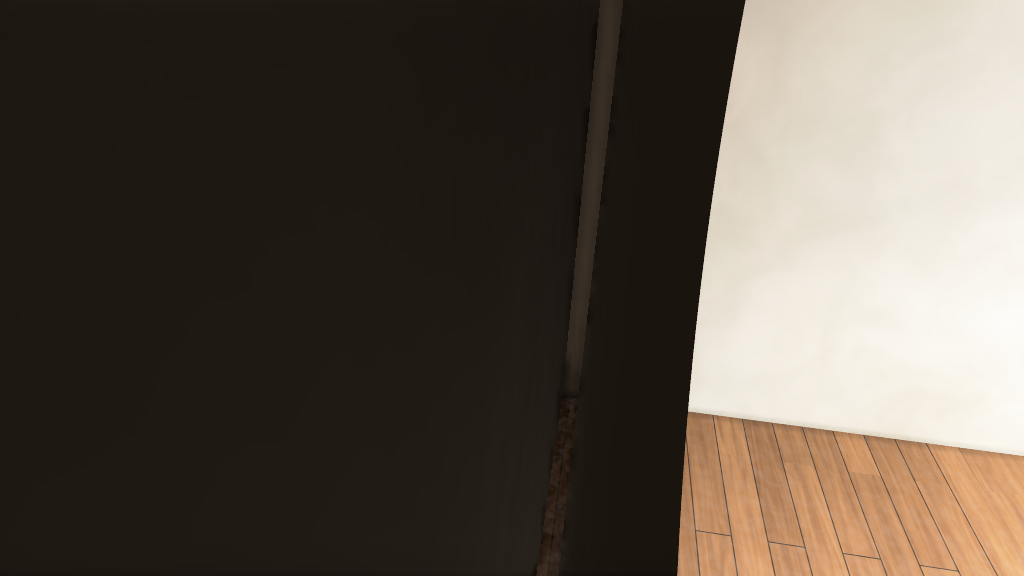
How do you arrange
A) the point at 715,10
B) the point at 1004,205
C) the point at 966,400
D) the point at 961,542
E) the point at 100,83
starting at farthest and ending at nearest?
the point at 966,400, the point at 961,542, the point at 1004,205, the point at 100,83, the point at 715,10

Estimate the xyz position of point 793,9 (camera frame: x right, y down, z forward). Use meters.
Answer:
(0.950, -0.940, 2.116)

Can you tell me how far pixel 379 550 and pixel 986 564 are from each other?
3.006 meters

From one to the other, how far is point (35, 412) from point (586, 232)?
2624 mm

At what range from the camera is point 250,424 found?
0.494 feet

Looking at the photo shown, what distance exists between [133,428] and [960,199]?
2863mm

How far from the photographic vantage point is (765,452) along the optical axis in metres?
2.871

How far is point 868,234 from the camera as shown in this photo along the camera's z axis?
2477 millimetres

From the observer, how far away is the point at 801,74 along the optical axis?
7.270 ft

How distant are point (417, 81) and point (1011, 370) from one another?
329.4 centimetres

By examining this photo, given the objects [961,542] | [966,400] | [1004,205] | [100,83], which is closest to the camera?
[100,83]

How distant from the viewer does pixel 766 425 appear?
3020mm

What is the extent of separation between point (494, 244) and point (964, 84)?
2378 mm

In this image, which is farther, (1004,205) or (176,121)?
(1004,205)

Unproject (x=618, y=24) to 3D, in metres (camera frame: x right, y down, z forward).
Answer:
(0.379, -0.937, 2.229)

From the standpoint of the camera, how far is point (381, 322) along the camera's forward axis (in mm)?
238

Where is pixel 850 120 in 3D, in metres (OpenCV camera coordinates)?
(1.225, -0.606, 2.269)

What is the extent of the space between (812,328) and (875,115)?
3.062 feet

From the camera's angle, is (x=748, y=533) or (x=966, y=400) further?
(x=966, y=400)

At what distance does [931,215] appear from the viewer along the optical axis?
2.398 meters

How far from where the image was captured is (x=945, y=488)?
2.724 metres

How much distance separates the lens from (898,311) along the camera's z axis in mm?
2627

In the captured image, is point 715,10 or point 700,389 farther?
point 700,389
